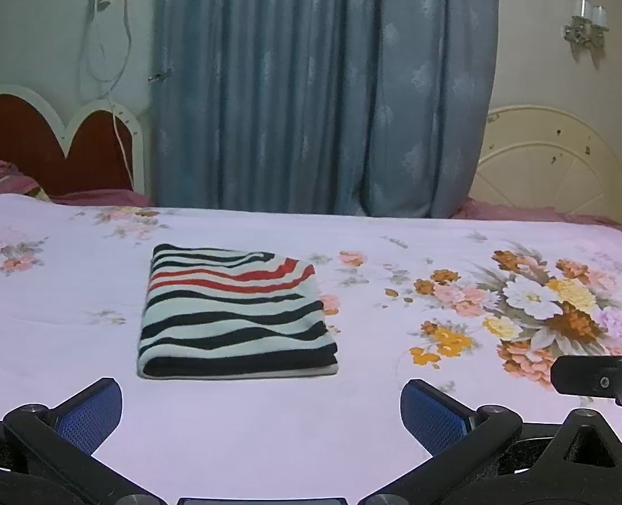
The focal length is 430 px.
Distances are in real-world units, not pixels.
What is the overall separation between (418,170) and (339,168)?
366 millimetres

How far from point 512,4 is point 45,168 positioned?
2442 millimetres

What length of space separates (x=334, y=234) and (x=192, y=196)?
3.843ft

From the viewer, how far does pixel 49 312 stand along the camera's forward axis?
49.6 centimetres

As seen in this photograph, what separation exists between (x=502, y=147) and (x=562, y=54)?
2.230 ft

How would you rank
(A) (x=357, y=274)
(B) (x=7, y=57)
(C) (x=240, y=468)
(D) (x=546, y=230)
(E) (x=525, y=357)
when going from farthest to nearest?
(B) (x=7, y=57) > (D) (x=546, y=230) > (A) (x=357, y=274) > (E) (x=525, y=357) > (C) (x=240, y=468)

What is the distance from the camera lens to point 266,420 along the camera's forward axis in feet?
1.285

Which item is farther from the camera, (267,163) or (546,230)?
(267,163)

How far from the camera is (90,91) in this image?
66.60 inches

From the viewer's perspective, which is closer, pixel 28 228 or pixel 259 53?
pixel 28 228

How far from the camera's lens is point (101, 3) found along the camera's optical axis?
155.8cm

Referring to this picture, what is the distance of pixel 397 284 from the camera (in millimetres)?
689

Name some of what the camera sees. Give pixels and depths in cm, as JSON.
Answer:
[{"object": "pink flowered bed sheet", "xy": [35, 330], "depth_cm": 45.6}, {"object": "red headboard", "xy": [35, 143], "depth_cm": 169.9}]

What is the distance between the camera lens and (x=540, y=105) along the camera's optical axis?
184.7cm

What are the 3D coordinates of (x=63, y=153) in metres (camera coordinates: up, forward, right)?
(0.498, 1.738, -1.161)

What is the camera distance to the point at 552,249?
0.897 m

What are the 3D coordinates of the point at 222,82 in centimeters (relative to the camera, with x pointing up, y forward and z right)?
(73.9, 168.9, -36.2)

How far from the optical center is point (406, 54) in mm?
1677
